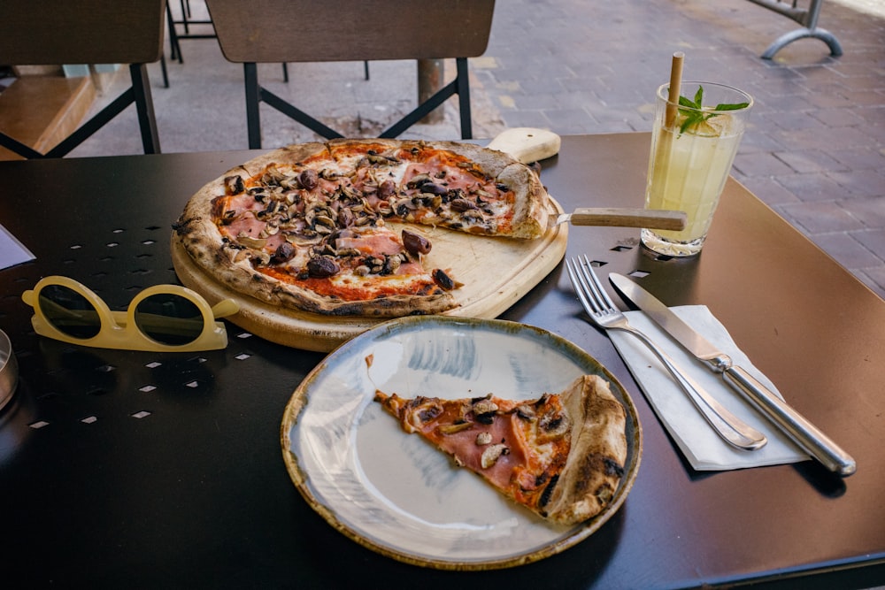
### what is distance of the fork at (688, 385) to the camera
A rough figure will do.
It's roughly 26 in from the lens.

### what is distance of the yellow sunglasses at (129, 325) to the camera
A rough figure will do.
It's roughly 28 in from the lens.

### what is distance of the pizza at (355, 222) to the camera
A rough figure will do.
It's roughly 34 in from the lens.

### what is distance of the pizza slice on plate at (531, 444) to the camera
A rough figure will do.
It's roughly 24 in from the lens.

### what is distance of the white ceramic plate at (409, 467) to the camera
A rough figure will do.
It's roughly 24 in from the lens.

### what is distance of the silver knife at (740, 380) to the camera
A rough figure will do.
It's roughly 26 in from the lens.

